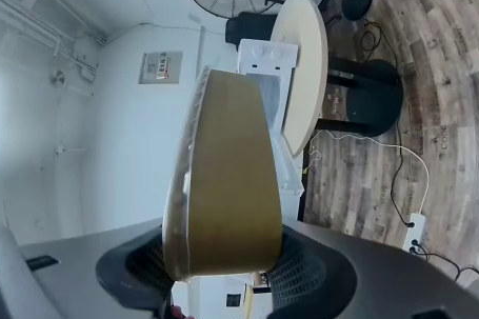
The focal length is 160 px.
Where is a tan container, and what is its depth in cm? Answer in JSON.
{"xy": [222, 222], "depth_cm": 6.9}
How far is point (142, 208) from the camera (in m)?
1.71
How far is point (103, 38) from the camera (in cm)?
182.0
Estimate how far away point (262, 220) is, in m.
0.07
